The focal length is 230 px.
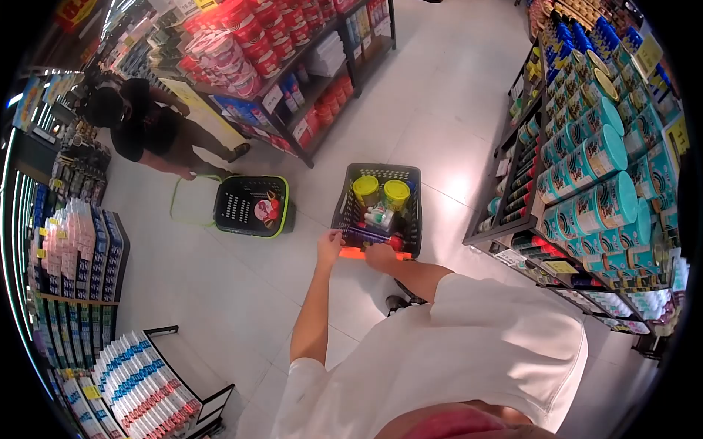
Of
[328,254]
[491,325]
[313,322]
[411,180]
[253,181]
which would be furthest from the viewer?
[253,181]

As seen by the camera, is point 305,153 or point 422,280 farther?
point 305,153

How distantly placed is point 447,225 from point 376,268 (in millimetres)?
1018

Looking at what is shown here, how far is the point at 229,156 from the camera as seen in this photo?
177.1cm

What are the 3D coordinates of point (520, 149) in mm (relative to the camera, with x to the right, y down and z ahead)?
(969, -381, 1003)

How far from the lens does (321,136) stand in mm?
1629

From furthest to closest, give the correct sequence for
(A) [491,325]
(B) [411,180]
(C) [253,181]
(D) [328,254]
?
(C) [253,181] > (B) [411,180] > (D) [328,254] > (A) [491,325]

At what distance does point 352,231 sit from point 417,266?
635 millimetres

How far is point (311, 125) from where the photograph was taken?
5.078 feet

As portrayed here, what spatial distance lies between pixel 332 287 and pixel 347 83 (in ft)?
4.95

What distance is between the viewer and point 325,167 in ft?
5.94

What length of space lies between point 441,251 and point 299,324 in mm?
1211

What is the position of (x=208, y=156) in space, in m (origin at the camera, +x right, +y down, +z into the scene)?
(-1.116, -0.474, 1.482)

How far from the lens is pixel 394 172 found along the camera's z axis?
3.897ft

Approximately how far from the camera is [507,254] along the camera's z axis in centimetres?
102.1

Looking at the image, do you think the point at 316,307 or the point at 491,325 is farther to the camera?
the point at 316,307

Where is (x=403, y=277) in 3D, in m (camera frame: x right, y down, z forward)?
(0.131, 0.146, 0.550)

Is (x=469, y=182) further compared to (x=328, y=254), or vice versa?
(x=469, y=182)

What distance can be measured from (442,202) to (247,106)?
140.8 cm

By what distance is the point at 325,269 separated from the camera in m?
0.57

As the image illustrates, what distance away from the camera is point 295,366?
0.36m

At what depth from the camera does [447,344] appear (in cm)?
23.4

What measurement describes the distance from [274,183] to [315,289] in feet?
3.28
